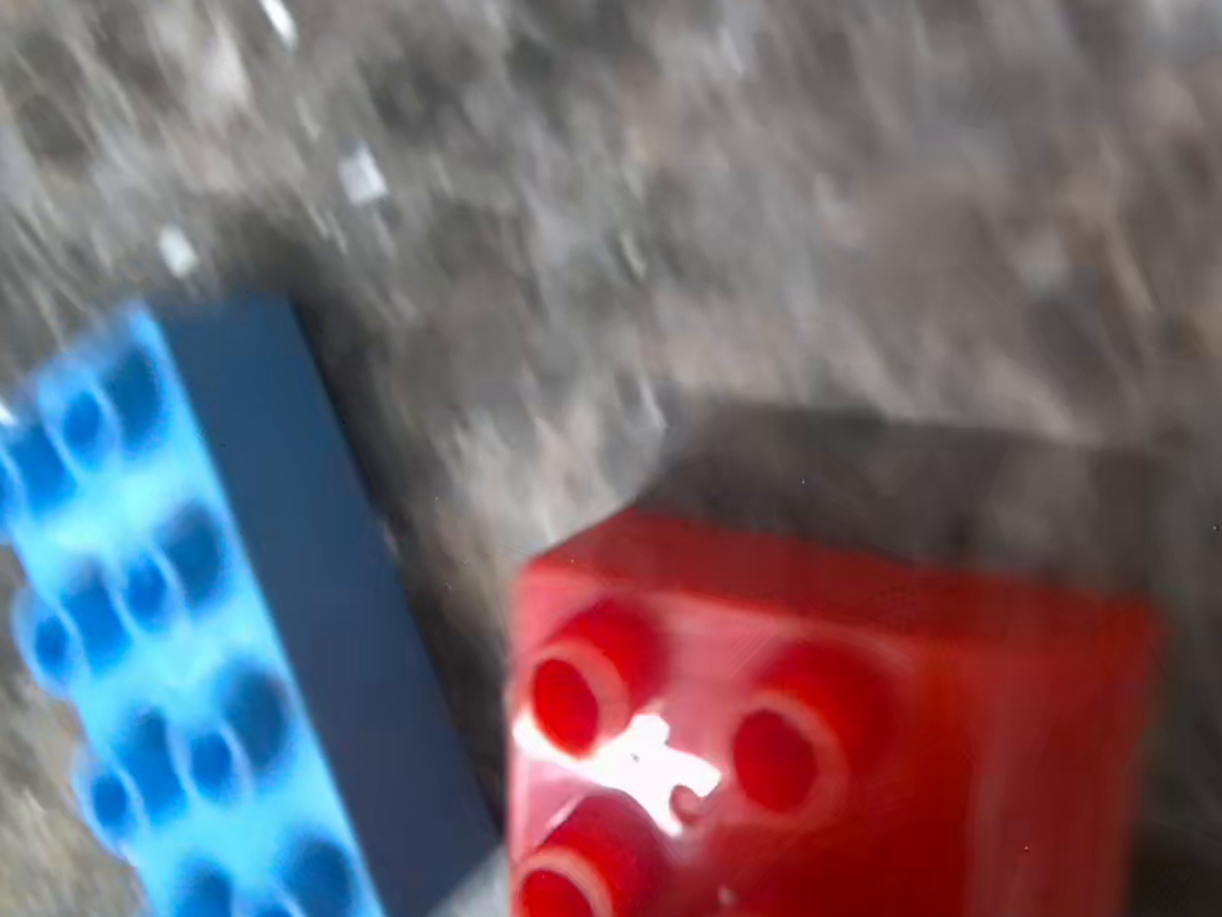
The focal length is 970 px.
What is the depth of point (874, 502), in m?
0.09
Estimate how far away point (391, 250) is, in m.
0.10
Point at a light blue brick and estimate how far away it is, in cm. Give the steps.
Location: (207, 618)
Edge pixels: (79, 713), (402, 590)
Size in pixels = √((402 − 79)² + (713 − 590)²) = 346 px
True size ≈ 3.7 cm
Depth = focal length × true size / size in pixels = 970 × 3.7 / 346 = 10.4 cm
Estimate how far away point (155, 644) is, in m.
0.10
